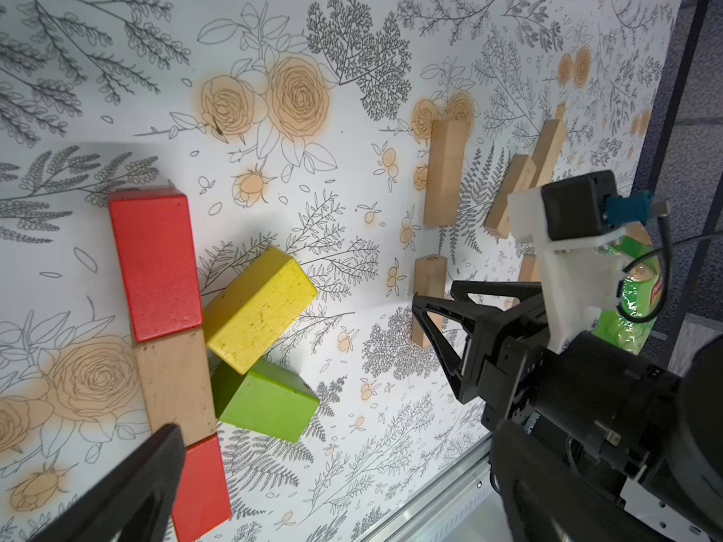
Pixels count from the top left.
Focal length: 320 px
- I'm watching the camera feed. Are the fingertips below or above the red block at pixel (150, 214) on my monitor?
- In the photo, the fingertips are below the red block at pixel (150, 214).
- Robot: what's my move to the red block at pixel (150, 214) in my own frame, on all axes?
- Head 0.074 meters to the left, 0.044 meters up and 0.060 meters forward.
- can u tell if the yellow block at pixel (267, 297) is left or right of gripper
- Going by the photo, left.
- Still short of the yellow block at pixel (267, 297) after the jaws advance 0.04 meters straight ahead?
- yep
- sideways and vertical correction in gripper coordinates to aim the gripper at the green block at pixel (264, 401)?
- Aligning the claw with the green block at pixel (264, 401) in the end effector's frame takes 0.039 meters to the left and 0.063 meters down.
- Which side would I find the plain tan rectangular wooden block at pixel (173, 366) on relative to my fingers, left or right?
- Left, that's it.
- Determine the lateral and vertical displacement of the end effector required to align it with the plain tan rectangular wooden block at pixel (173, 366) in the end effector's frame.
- To center the plain tan rectangular wooden block at pixel (173, 366) on the tool axis, the gripper moves 0.074 meters to the left and 0.021 meters down.
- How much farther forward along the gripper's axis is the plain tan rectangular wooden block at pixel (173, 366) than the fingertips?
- About 0.048 meters.
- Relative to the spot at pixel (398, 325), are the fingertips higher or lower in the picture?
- The fingertips are lower in the picture.
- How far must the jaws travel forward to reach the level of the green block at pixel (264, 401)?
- Approximately 0.065 meters.
